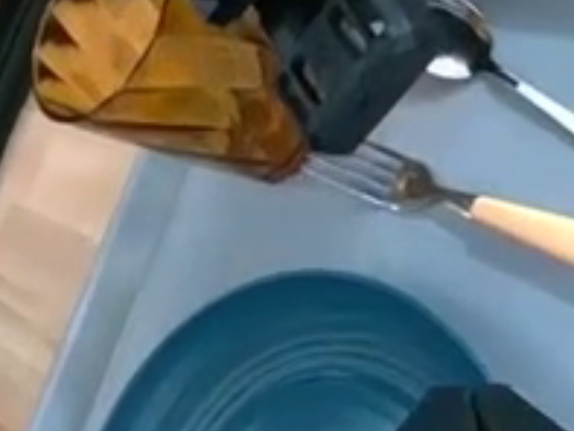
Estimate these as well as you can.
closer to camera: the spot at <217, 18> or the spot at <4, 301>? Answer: The spot at <217, 18>.
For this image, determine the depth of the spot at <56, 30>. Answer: 427 millimetres.
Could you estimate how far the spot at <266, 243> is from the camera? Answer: 468 millimetres.
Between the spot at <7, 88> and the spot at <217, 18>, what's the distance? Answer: 377 millimetres.
